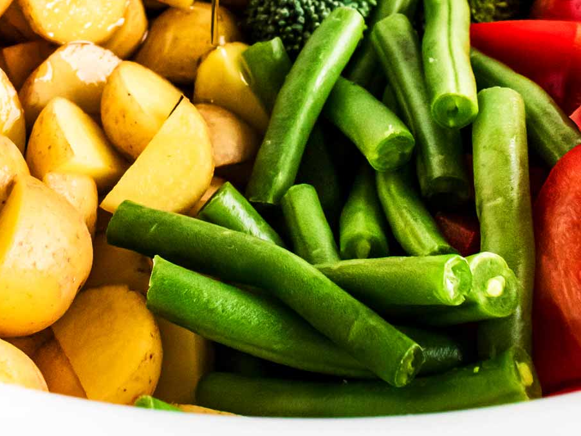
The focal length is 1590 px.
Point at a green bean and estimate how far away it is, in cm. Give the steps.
Position in the image: (374, 396)
Opposite edges: (198, 402), (538, 384)
Size in pixels = √((538 − 198)² + (402 − 384)²) = 340 px
Actual size ≈ 6.2 cm
Depth = focal length × actual size / size in pixels = 1590 × 6.2 / 340 = 29.0 cm
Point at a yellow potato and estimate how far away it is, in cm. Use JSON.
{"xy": [26, 265], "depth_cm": 29.8}
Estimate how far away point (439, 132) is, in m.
0.34
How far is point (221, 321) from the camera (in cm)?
29.9
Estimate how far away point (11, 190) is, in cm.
31.1
